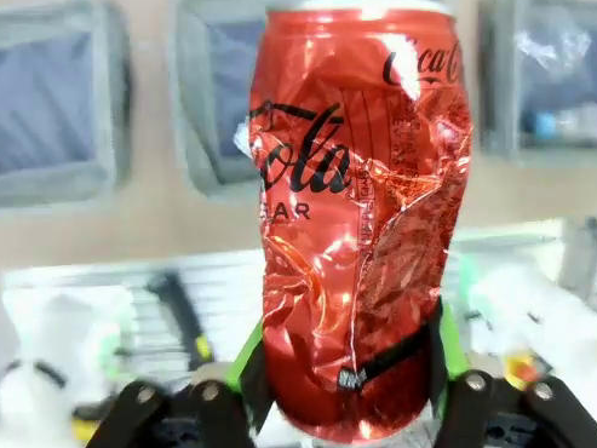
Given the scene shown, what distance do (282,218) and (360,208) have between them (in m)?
0.019

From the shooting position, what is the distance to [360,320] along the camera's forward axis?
0.349 ft

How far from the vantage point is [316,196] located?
100mm

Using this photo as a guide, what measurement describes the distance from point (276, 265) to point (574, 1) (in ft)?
1.801

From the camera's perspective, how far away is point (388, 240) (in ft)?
0.335

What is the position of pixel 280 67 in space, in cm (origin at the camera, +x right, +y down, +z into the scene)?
(-0.4, -3.5, 9.4)

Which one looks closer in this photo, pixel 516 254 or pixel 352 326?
pixel 352 326

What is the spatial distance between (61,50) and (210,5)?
0.606 ft

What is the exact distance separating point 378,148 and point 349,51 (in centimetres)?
2.2

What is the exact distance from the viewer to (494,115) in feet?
1.606

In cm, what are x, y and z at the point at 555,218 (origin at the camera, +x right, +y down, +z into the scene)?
(39.0, -0.7, 59.2)

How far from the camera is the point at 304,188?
0.330 feet

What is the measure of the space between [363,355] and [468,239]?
2.320 feet

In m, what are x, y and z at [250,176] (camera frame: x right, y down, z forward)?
(-0.056, -0.055, 0.505)

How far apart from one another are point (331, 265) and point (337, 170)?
0.023 m

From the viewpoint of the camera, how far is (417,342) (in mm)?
119

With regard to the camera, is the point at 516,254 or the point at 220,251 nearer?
the point at 220,251

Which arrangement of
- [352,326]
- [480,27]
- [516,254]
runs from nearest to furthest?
[352,326] < [480,27] < [516,254]

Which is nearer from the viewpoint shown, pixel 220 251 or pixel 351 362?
pixel 351 362

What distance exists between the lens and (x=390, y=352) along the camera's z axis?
0.114 metres

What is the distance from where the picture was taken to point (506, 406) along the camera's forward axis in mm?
95

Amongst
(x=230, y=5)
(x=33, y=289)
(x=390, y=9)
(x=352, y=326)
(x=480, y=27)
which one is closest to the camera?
(x=390, y=9)

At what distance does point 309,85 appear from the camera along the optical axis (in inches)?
3.62
